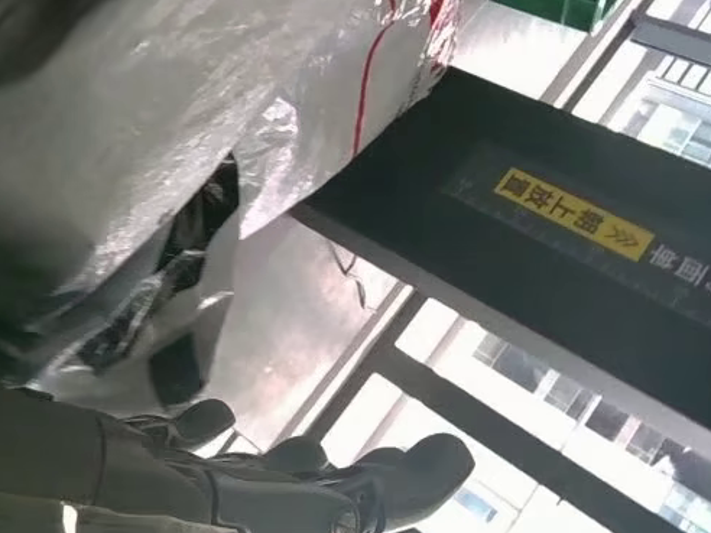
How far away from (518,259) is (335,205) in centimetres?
11.2

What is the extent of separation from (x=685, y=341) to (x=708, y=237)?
60 mm

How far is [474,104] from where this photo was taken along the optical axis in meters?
0.402

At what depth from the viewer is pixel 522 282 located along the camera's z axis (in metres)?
0.349

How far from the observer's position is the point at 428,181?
383 millimetres

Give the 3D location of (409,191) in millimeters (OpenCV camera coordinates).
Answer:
(32, -45, 383)

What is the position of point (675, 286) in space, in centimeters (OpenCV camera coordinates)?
(16.3, 1.1, 33.3)

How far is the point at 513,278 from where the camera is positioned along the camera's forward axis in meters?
0.351

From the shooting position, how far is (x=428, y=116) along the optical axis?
0.403 meters

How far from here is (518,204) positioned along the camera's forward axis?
0.367 m

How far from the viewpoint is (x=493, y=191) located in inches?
14.70

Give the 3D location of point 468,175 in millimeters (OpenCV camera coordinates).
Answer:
(66, -54, 380)

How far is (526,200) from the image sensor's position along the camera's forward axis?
367mm

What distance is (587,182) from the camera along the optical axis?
1.201 feet
